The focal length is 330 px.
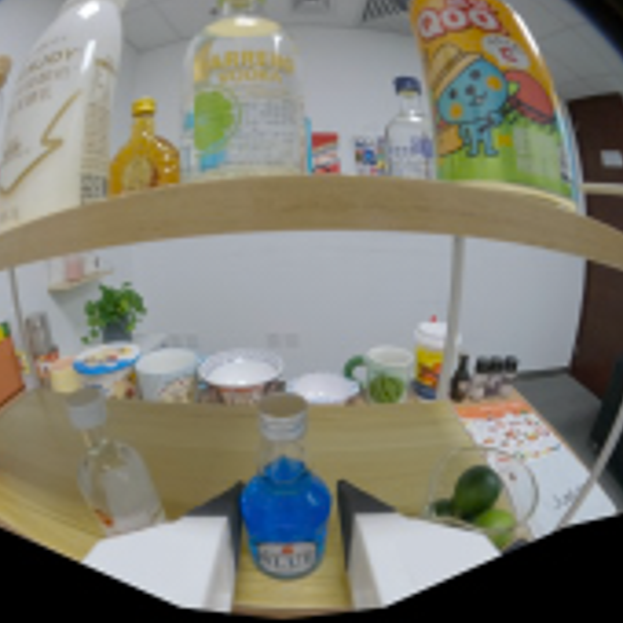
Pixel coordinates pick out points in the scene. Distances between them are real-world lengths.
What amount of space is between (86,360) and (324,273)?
1.561 metres

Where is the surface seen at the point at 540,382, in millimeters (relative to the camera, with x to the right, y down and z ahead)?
(1944, 551, 2118)

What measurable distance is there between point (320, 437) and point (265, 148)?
0.725ft

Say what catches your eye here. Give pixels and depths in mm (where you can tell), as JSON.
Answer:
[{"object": "syrup jug", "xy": [247, 93], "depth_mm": 69}, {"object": "small plant", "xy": [111, 309], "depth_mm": 1196}, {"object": "white bottle", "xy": [64, 104], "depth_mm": 68}, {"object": "clear glass bottle", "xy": [111, 474]}, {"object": "orange carton", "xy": [485, 86]}]

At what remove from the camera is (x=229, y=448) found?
0.739ft

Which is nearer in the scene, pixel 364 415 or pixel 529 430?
pixel 364 415

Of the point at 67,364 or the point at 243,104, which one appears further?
the point at 67,364

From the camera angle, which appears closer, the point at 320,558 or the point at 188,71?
the point at 188,71

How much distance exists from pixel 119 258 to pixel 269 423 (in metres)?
2.013

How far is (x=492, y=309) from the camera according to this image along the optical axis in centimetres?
202.9

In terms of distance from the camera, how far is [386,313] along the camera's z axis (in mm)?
2015

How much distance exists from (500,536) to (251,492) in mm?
115

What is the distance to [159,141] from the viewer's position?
17.7 cm

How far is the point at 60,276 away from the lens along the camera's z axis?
1145 mm

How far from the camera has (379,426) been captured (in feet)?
0.839

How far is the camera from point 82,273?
3.996 ft

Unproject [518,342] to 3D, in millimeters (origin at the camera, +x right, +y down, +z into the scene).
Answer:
(1624, 211, 2106)

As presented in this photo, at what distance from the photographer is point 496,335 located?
6.821 feet
